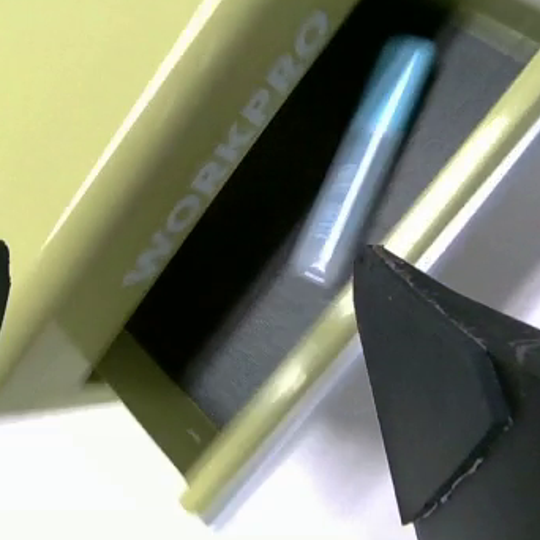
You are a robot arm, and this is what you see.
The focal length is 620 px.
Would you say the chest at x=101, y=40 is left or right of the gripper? left
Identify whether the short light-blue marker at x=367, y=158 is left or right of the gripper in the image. right
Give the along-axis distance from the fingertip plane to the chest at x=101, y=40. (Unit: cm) 10.2 cm
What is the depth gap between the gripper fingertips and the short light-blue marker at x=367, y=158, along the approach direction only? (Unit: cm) 10.6 cm
